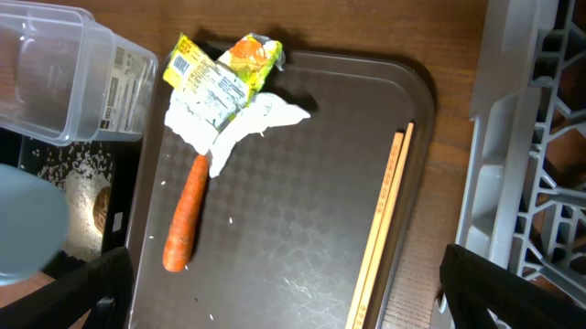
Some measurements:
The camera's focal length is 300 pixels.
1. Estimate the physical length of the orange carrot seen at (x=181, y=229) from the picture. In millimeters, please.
130 mm
